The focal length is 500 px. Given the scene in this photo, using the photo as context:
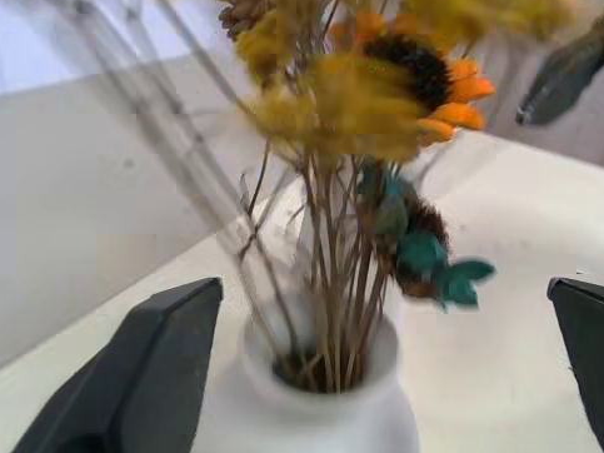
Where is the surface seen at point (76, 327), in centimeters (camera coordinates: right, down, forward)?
(-14.4, 6.5, 32.3)

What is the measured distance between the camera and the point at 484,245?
1.468ft

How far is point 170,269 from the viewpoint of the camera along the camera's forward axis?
1.249 ft

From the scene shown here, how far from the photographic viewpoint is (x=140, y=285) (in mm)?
363

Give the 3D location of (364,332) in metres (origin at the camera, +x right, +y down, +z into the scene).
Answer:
(0.021, 0.035, 0.160)

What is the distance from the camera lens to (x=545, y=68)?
0.576 feet

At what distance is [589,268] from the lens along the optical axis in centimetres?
43.0

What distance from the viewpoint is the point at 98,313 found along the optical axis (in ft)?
1.099

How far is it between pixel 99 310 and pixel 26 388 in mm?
69

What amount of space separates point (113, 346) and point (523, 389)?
29.9cm

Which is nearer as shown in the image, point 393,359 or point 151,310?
point 151,310

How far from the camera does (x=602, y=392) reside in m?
0.079

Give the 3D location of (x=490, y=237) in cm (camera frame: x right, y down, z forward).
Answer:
(18.1, 1.0, 46.2)

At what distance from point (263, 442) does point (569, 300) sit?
95mm

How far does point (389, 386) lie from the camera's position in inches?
5.83

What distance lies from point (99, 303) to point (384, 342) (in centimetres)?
24.8

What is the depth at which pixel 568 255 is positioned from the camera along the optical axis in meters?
0.445

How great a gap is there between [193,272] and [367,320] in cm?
24.1
